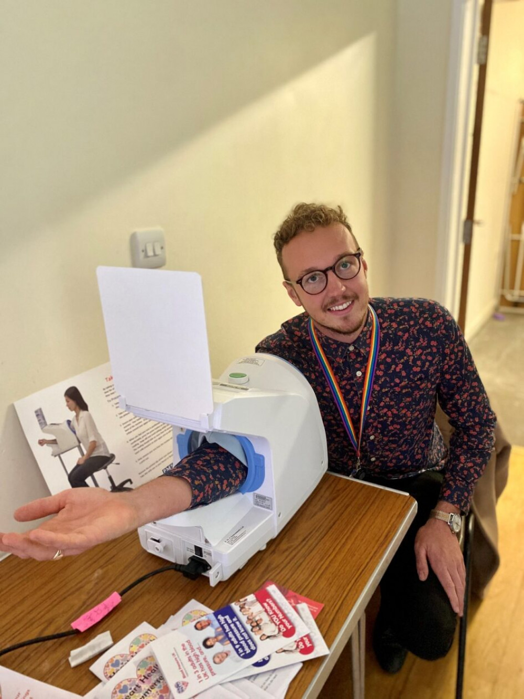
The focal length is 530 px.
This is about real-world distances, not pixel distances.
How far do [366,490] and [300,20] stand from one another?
1.47 meters

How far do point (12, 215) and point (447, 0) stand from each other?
6.95 feet

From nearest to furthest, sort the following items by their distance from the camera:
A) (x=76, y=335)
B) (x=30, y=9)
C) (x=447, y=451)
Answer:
1. (x=30, y=9)
2. (x=76, y=335)
3. (x=447, y=451)

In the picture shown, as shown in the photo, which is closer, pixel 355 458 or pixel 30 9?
pixel 30 9

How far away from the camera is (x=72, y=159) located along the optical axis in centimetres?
111

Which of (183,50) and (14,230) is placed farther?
(183,50)

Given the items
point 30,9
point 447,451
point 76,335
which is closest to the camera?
point 30,9

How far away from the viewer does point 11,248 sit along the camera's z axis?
3.40 ft

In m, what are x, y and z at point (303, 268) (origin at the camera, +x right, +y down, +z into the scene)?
(0.10, -0.19, 1.24)

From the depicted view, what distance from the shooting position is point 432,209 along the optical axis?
2.51m

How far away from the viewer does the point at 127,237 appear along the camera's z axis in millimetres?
1263

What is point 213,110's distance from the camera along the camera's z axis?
1.43m

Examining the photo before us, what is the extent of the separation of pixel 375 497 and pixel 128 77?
1084 millimetres

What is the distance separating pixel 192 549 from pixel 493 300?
4.00 m

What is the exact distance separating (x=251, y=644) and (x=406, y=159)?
7.44 feet

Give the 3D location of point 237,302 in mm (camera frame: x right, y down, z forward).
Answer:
(-77, -149, 1667)

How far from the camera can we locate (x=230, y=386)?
39.7 inches

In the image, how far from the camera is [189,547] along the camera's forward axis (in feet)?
3.17

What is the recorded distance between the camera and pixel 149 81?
124 centimetres

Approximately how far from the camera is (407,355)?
4.22 ft

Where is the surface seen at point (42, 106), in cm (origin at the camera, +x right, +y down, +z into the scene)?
(-43, -48, 104)

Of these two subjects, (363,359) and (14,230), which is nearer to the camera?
(14,230)

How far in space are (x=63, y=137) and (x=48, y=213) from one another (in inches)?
6.2
